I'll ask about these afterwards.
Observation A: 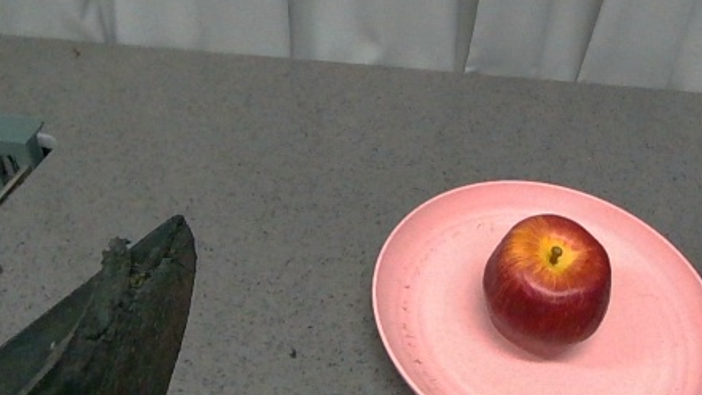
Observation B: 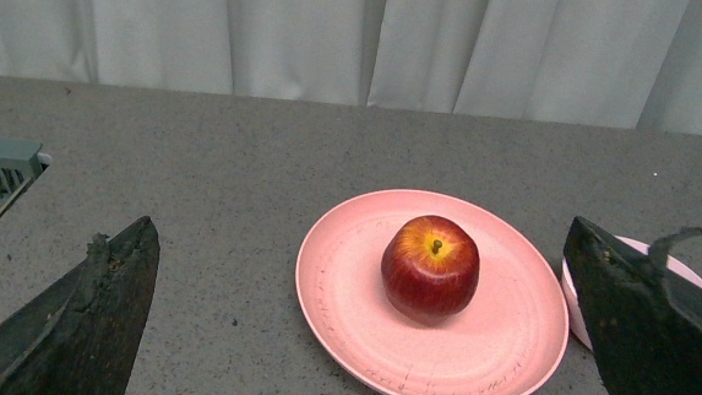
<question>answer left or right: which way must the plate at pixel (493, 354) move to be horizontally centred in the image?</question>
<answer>left</answer>
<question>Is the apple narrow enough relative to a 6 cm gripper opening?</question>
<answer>no</answer>
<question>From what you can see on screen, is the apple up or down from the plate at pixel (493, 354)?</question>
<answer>up</answer>
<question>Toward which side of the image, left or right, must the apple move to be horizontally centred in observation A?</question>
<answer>left</answer>
